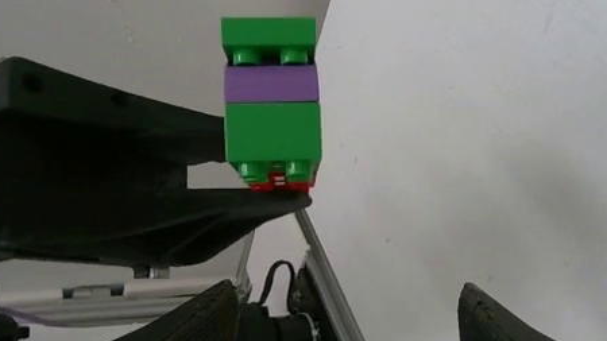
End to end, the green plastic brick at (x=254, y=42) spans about 3 centimeters.
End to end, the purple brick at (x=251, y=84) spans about 3 centimeters.
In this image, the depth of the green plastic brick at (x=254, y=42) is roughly 17 centimeters.
